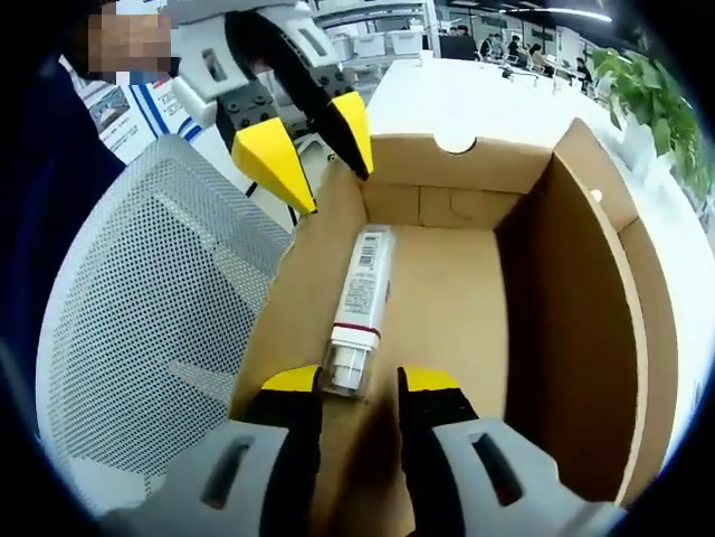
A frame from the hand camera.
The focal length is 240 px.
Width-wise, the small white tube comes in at three centimetres.
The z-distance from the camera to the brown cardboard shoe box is fourteen centimetres.
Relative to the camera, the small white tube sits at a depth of thirteen centimetres.
